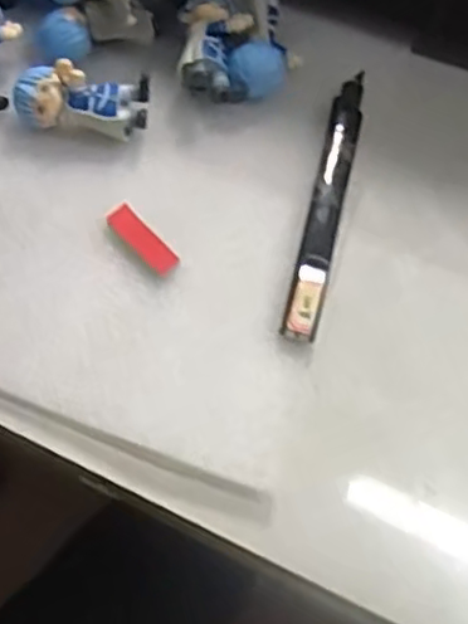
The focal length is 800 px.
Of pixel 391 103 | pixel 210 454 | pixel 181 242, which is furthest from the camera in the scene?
pixel 391 103

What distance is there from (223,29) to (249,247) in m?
0.11

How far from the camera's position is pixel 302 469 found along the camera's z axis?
32.3cm

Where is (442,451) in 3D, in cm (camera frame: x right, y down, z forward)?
(8.1, 5.2, 33.5)

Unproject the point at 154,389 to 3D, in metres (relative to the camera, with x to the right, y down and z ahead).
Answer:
(-0.032, 0.029, 0.327)

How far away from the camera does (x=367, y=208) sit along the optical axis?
1.195 feet

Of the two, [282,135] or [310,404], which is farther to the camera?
[282,135]

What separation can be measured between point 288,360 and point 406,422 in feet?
0.17

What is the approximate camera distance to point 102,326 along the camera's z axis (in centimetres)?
33.6

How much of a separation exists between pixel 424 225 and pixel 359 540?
137mm

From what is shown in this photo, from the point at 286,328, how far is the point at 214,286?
36mm

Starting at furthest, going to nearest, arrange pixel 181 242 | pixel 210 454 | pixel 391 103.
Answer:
pixel 391 103
pixel 181 242
pixel 210 454

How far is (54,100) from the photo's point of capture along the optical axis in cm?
34.8

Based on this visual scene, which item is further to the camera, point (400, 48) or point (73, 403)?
point (400, 48)

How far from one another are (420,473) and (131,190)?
0.555ft

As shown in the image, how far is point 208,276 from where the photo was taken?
0.35 metres

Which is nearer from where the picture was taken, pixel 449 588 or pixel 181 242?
pixel 449 588

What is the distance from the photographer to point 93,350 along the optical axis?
331mm

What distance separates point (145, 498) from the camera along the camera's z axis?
0.32 metres

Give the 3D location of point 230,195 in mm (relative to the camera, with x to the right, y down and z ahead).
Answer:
(-2, -53, 362)

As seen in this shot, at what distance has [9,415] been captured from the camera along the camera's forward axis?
1.067 ft

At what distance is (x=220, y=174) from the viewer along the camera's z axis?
36.8 centimetres

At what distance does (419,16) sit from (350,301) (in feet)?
0.51
